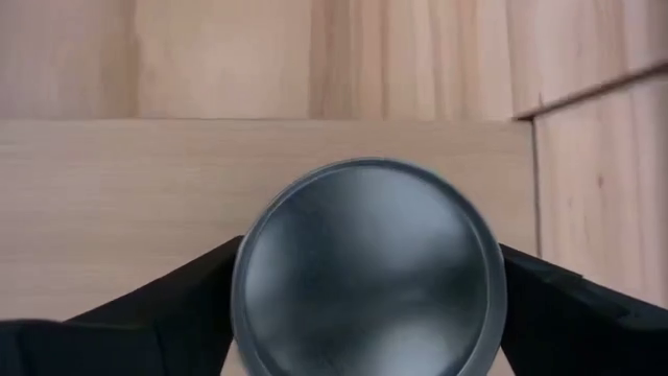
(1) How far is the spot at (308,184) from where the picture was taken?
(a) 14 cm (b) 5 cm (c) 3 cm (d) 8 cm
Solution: (d) 8 cm
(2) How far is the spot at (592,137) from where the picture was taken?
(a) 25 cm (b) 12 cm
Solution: (a) 25 cm
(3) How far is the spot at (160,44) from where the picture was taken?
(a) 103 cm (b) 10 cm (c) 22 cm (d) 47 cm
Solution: (c) 22 cm
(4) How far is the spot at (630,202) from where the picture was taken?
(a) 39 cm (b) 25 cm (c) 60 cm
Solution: (b) 25 cm
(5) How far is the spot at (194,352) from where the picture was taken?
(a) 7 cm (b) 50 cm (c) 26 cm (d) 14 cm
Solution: (a) 7 cm
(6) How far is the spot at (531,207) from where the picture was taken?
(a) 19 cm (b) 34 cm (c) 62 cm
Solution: (a) 19 cm
